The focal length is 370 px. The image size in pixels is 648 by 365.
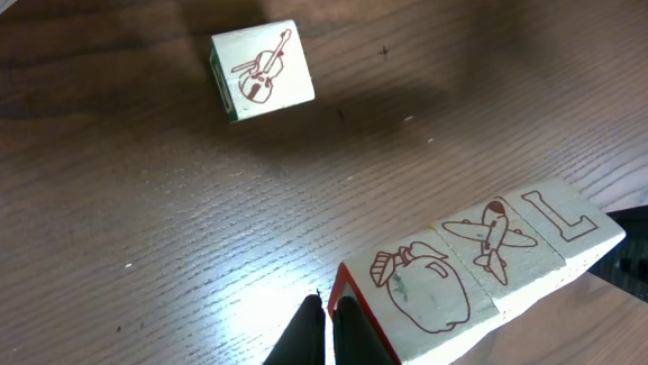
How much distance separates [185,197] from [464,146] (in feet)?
0.484

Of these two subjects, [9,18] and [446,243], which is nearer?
[446,243]

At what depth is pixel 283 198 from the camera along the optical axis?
17.0 centimetres

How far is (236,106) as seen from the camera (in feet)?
0.422

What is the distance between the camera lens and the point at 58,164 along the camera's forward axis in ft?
0.451

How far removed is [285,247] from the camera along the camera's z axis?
0.173 m

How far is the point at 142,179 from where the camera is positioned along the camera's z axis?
0.148 meters

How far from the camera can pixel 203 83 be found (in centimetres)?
15.2

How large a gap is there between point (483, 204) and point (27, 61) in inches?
6.44

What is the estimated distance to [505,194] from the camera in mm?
116

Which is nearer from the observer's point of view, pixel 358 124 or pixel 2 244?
pixel 2 244

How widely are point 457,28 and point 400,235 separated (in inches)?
4.49

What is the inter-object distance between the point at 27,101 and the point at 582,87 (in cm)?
29.2

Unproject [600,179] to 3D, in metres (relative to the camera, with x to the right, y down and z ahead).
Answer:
(0.192, -0.002, 0.248)

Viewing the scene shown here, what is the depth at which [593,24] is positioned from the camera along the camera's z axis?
8.94 inches

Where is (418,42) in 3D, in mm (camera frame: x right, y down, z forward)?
(48, -71, 184)

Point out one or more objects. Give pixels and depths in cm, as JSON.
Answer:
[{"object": "violin drawing", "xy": [263, 70], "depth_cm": 13.0}, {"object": "apple", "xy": [425, 292], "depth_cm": 8.8}, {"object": "aeroplane", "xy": [491, 240], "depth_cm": 10.1}]

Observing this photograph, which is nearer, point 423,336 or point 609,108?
point 423,336
